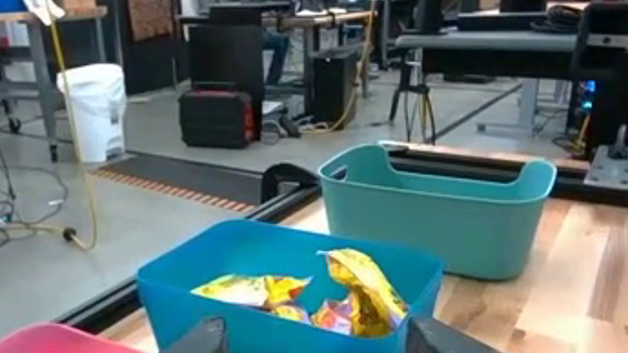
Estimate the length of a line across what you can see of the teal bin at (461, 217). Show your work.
Real size ≈ 18.0 cm
Edge pixels: (325, 203), (537, 222)
Size in pixels = √((537 - 325)² + (222 - 203)²) = 213 px
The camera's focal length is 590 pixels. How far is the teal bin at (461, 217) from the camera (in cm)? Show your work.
Distance from the camera = focal length × real size / size in pixels = 590 × 18.0 / 213 = 49.9 cm
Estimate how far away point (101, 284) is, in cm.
240.6
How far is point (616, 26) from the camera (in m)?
0.506
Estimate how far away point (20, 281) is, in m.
2.455
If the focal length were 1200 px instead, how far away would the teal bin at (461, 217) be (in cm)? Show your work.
Distance from the camera = focal length × real size / size in pixels = 1200 × 18.0 / 213 = 101.4 cm
